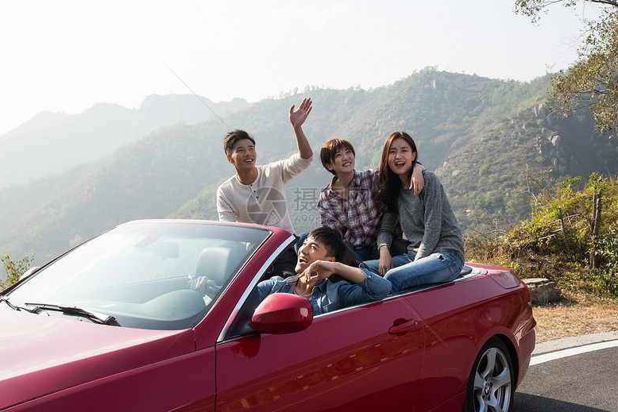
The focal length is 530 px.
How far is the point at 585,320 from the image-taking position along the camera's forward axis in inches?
269

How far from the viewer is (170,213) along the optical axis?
59849mm

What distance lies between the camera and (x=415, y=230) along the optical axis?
12.6ft

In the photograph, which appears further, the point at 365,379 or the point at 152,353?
the point at 365,379

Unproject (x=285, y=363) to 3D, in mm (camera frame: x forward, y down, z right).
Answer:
(2059, 610, -91)

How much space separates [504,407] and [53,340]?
109 inches

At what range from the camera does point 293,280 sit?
273cm

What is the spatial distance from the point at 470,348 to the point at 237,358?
1.63 meters

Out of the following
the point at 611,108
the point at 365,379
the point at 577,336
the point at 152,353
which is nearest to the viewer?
the point at 152,353

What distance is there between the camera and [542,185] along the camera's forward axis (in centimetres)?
1333

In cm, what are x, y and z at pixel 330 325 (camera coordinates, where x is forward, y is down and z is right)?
(233, 53, 9)

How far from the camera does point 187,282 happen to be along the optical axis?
2395 millimetres

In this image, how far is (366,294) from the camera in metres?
2.65

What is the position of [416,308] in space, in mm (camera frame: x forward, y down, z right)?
(2798, 540, 567)

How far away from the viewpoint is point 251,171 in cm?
462

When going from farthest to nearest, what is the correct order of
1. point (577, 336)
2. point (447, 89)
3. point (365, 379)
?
point (447, 89) → point (577, 336) → point (365, 379)

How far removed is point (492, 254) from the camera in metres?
11.3

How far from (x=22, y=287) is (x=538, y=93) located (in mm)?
71719

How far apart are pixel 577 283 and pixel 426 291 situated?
7.89m

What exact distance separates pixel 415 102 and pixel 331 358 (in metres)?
78.8

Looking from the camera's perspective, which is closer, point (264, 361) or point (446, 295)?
point (264, 361)

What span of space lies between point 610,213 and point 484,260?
8.58ft
